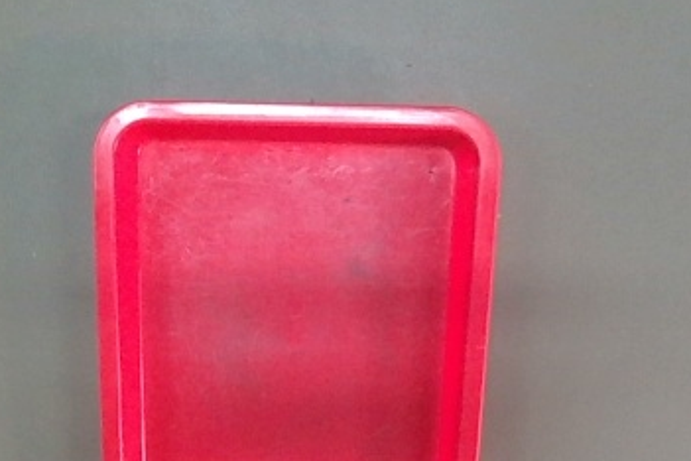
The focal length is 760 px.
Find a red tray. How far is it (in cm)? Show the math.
Pixel: (296, 255)
Edge pixels: (100, 335), (484, 344)
Span in pixels = √((484 - 100)² + (344 - 335)²) = 384 px
Real span ≈ 26.2 cm
Distance from the camera = focal length × real span / span in pixels = 760 × 26.2 / 384 = 51.9 cm
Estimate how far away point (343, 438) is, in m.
0.563
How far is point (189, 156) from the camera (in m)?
0.522
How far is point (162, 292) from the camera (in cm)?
54.3
